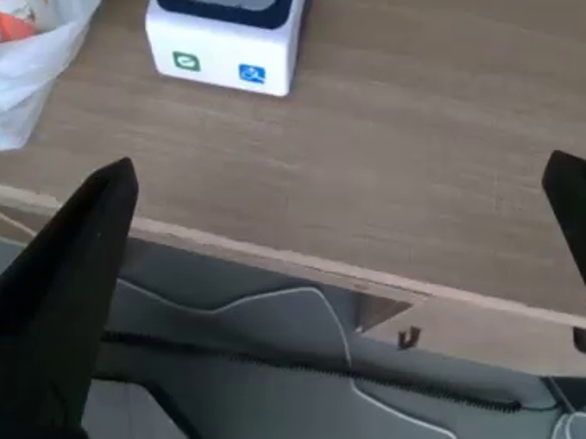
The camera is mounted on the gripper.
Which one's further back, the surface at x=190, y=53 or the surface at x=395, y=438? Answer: the surface at x=395, y=438
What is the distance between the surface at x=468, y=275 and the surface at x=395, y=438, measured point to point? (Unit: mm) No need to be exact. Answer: 822 mm
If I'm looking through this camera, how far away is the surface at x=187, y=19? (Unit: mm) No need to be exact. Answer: 318 mm
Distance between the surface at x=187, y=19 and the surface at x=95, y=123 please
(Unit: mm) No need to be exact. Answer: 99 mm
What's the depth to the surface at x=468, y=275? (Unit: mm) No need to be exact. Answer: 341 mm
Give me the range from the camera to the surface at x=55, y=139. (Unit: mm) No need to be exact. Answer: 351 mm
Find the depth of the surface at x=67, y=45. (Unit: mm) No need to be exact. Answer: 332 mm
